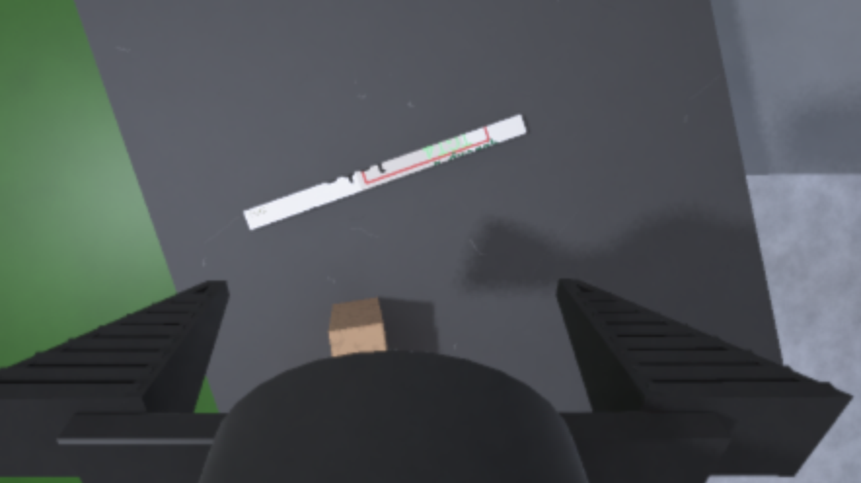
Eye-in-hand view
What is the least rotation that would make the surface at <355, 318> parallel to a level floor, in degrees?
89°.
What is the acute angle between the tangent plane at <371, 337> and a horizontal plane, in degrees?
1°.
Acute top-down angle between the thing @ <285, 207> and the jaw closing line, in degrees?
19°.
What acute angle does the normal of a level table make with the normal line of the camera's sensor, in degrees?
12°.
